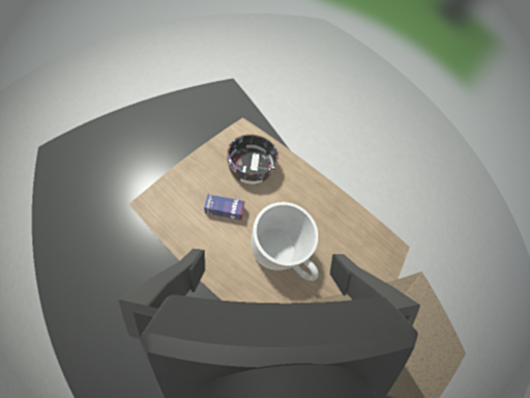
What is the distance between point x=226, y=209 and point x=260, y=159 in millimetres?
Roughly 152 millimeters
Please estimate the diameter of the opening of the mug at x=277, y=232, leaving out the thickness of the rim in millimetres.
Roughly 91 millimeters
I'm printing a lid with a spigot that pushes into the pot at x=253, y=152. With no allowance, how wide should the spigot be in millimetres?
Roughly 98 millimeters
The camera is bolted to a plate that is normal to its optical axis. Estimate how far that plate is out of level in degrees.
Roughly 30 degrees
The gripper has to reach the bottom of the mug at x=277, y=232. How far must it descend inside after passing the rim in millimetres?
Roughly 84 millimeters
